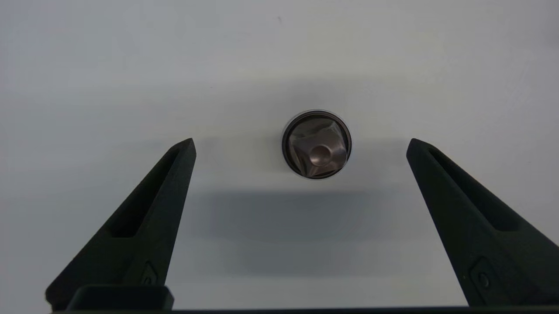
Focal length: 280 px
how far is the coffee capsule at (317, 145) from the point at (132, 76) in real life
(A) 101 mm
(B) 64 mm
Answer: A
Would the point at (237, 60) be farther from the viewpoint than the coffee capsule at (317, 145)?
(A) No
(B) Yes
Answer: B
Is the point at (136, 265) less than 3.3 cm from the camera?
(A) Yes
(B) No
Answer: B
